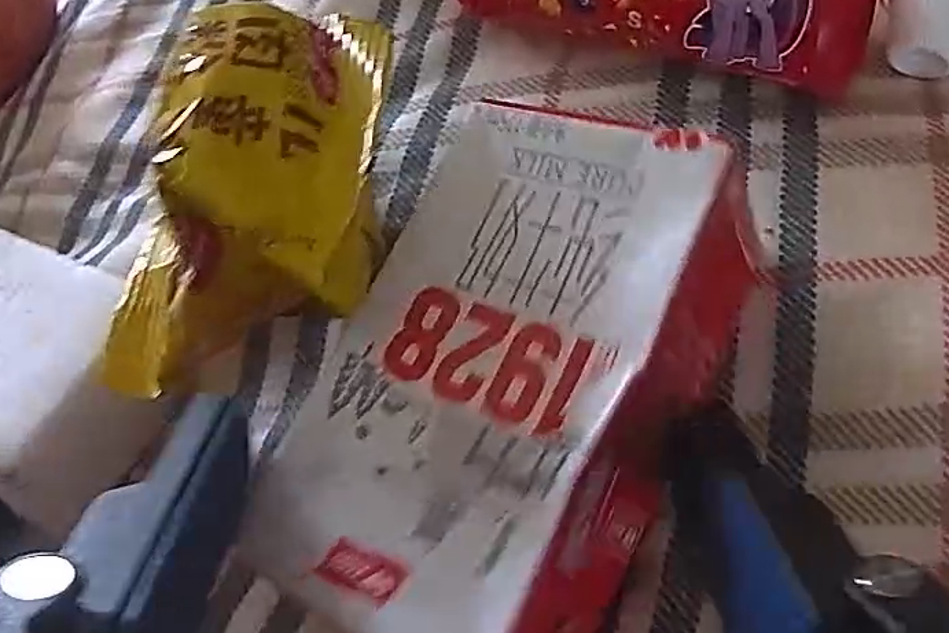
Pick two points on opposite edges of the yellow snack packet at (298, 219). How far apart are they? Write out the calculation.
Physical size ~ 3.5 cm
Opposite edges: (157, 187), (378, 237)
Size in the image = sqrt((378 - 157)**2 + (237 - 187)**2) = 227 px
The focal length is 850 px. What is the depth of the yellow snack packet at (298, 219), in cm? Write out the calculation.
Depth = focal length * physical size / size in the image = 850 * 3.5 / 227 = 13.1 cm
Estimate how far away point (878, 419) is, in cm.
11.2
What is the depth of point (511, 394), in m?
0.11
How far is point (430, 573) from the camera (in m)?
0.10
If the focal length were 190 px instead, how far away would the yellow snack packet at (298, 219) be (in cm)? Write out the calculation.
Depth = focal length * physical size / size in the image = 190 * 3.5 / 227 = 2.9 cm
